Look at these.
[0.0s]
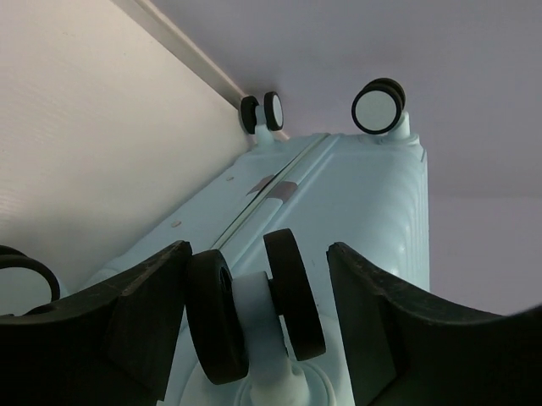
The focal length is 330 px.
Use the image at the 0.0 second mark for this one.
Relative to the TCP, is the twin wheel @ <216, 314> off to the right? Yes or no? No
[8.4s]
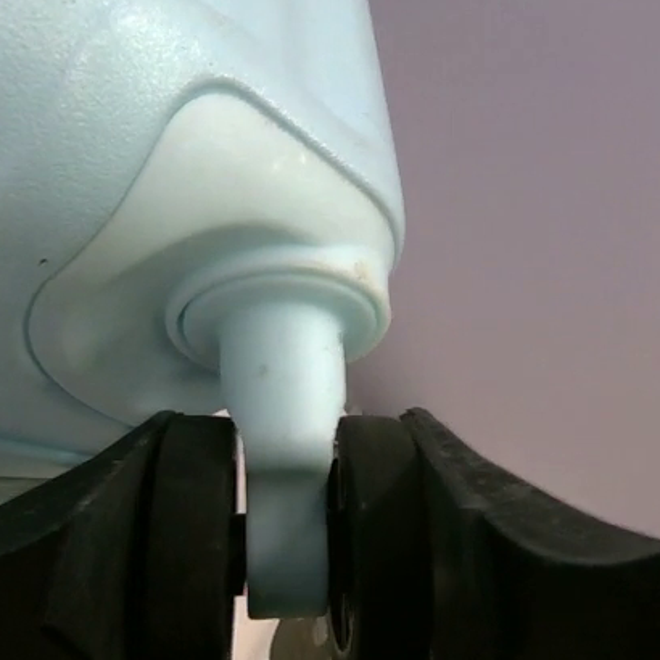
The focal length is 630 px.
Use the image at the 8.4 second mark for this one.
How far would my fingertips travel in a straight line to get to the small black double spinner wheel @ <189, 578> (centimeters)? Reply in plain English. 5.8 cm in a straight line.
